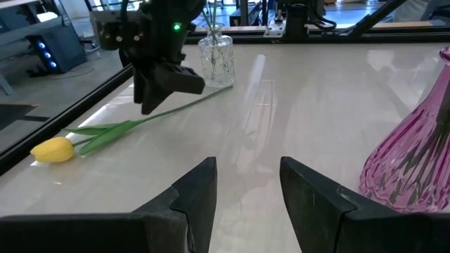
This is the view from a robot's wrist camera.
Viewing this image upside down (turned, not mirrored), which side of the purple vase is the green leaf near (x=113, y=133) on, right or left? right
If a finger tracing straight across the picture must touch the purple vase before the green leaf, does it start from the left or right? right
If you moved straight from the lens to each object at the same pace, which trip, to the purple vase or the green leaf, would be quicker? the purple vase
